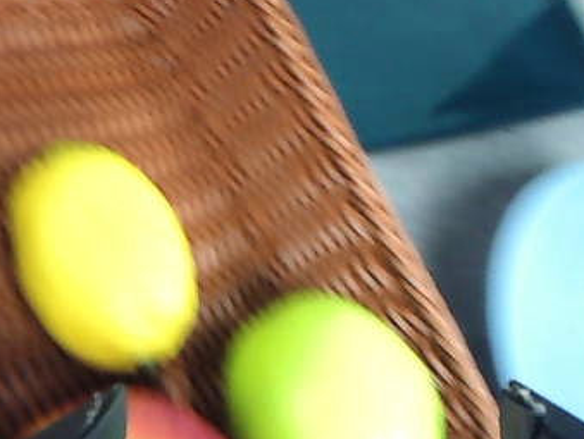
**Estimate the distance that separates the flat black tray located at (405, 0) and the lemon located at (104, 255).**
Roughly 10.6 inches.

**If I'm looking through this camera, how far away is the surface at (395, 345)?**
Roughly 10.1 inches.

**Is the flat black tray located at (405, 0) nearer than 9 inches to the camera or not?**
No.

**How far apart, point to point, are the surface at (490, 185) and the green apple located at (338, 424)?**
Roughly 8.7 inches.

